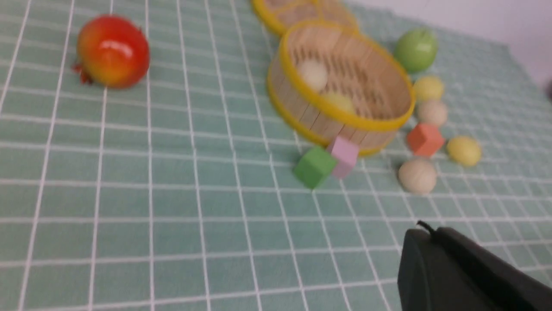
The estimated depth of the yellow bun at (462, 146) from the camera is 62.7 cm.
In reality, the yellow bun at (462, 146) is 5.6 cm wide.
